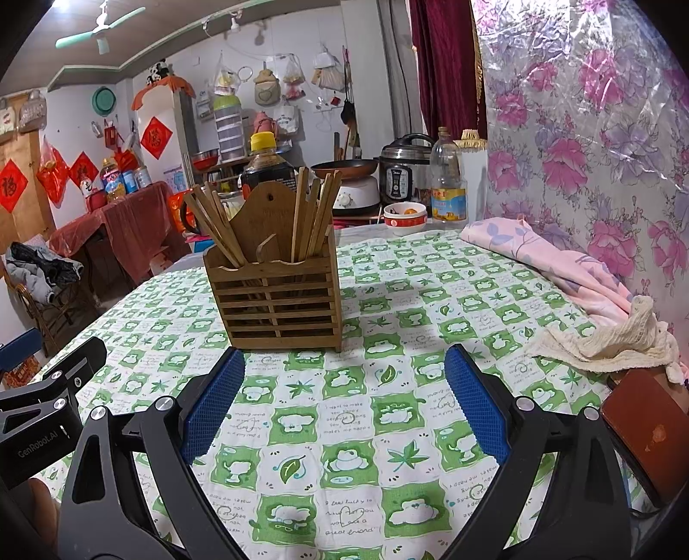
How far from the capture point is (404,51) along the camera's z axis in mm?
1642

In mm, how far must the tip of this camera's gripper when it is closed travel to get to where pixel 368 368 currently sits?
156

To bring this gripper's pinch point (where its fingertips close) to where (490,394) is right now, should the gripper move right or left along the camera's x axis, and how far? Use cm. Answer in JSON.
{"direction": "right", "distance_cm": 4.7}

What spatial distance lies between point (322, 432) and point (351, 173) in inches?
31.99

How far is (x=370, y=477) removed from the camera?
0.157 m

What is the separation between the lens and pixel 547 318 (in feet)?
0.923

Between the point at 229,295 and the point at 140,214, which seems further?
the point at 140,214

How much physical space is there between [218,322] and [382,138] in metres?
2.151

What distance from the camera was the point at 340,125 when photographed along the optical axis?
2149 millimetres

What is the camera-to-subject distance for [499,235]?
1.579ft

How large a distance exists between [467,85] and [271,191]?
599 mm

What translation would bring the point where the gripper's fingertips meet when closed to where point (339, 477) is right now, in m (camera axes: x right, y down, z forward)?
(-0.005, 0.117, 0.030)

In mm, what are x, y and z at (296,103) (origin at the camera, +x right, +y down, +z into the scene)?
(-448, -1577, 2032)

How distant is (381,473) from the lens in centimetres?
15.9

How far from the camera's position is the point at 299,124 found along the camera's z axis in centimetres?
213.3

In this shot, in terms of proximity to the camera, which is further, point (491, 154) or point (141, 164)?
point (141, 164)

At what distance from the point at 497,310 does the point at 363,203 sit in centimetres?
67.0

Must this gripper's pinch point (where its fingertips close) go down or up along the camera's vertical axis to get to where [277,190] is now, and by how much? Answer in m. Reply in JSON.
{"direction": "up", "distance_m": 0.138}

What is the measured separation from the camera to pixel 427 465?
158 millimetres

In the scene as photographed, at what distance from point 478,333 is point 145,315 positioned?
0.585 meters

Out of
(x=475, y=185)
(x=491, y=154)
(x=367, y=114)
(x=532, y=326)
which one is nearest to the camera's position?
(x=532, y=326)

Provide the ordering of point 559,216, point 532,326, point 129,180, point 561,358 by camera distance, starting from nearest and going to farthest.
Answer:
point 561,358 < point 532,326 < point 559,216 < point 129,180

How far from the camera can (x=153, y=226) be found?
1.631 metres

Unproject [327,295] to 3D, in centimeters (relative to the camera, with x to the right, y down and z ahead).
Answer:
(-1.9, 2.1, 28.1)

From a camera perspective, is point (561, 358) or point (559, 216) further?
point (559, 216)

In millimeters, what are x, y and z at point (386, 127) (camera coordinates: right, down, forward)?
(359, -1268, 2001)

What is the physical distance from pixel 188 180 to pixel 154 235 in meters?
0.699
